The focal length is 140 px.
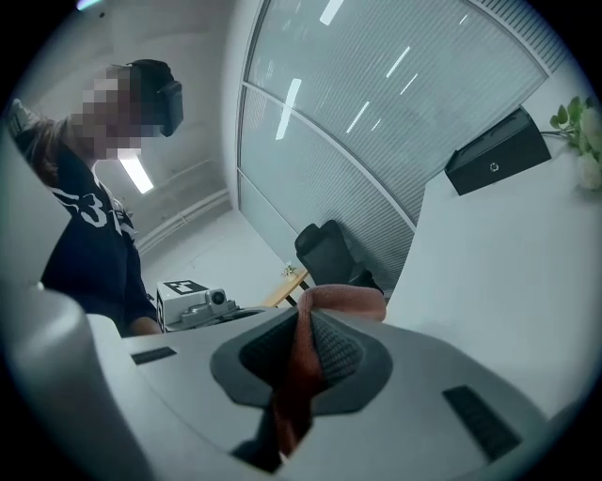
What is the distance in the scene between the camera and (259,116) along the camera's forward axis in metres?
1.016

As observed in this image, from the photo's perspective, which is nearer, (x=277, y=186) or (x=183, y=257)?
(x=277, y=186)

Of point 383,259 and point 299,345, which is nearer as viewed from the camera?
point 299,345

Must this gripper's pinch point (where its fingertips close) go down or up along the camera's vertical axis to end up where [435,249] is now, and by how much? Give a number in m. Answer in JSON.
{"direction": "up", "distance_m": 0.034}

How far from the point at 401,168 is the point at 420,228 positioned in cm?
51.2

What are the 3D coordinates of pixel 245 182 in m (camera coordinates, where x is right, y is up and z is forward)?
(-0.854, 0.824, 1.902)

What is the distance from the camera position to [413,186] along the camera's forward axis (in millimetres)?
634

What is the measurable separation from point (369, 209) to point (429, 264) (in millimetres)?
791

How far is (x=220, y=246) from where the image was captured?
2524 millimetres

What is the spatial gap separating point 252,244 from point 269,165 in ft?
5.586

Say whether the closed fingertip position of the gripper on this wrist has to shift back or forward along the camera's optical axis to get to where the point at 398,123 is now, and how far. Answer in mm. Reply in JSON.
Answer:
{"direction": "forward", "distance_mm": 394}

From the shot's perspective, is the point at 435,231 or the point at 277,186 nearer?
the point at 435,231

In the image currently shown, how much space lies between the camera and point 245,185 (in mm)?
1954

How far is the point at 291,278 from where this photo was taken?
1.453 m

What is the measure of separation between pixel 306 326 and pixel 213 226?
315.1cm

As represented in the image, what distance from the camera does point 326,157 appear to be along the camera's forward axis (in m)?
0.894

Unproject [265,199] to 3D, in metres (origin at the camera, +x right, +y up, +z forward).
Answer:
(-0.496, 0.517, 1.778)

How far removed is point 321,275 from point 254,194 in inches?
57.48

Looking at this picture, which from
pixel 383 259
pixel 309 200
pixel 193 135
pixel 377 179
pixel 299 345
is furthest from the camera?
pixel 193 135

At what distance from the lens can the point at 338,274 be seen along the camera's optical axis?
112.0cm

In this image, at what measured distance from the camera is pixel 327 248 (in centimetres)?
117.0

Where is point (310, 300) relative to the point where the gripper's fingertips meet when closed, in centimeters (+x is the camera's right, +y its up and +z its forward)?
(1.2, 0.5, 0.1)

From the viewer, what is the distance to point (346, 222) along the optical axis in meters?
1.120

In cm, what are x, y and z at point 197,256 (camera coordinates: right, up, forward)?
(-203.4, -33.4, 233.4)

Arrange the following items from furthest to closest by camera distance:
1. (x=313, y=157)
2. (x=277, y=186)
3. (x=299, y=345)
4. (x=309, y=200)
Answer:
(x=277, y=186) → (x=309, y=200) → (x=313, y=157) → (x=299, y=345)

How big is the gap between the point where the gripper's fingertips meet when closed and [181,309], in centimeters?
14.0

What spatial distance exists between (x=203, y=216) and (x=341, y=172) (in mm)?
2939
